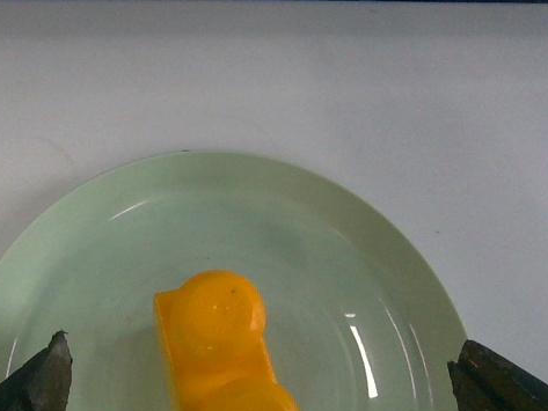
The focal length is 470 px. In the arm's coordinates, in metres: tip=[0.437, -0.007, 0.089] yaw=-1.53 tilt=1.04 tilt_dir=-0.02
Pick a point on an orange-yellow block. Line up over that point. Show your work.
Orange-yellow block: at (229, 383)
Going straight down, the gripper lands at: (244, 391)
Gap right in the picture ≈ -0.003 m
Gap up in the picture ≈ 0.004 m
Picture right, in the arm's axes = (cos(yaw), sin(yaw)) = (cos(-1.53), sin(-1.53)) = (0.041, -0.999)
Picture up, in the arm's axes = (-sin(yaw), cos(yaw)) = (0.999, 0.041)
Move = gap right * picture right + gap up * picture up = -0.003 * (0.041, -0.999) + 0.004 * (0.999, 0.041) = (0.004, 0.003) m
Goal = tip + move = (0.437, -0.007) + (0.004, 0.003) = (0.441, -0.004) m
Length of the move = sqrt(0.004^2 + 0.003^2) = 0.005 m
Already lined up (within 0.02 m)? 0.005 < 0.02, so yes
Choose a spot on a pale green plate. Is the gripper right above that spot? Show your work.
Pale green plate: at (90, 273)
Going straight down, the gripper lands at: (244, 391)
Gap right in the picture ≈ -0.052 m
Gap up in the picture ≈ 0.057 m
Picture right, in the arm's axes = (cos(yaw), sin(yaw)) = (cos(-1.53), sin(-1.53)) = (0.041, -0.999)
Picture up, in the arm's axes = (-sin(yaw), cos(yaw)) = (0.999, 0.041)
Move = gap right * picture right + gap up * picture up = -0.052 * (0.041, -0.999) + 0.057 * (0.999, 0.041) = (0.055, 0.054) m
Goal = tip + move = (0.437, -0.007) + (0.055, 0.054) = (0.492, 0.047) m
Length of the move = sqrt(0.055^2 + 0.054^2) = 0.077 m
Lined up (within 0.02 m)? 0.077 >= 0.02, so no
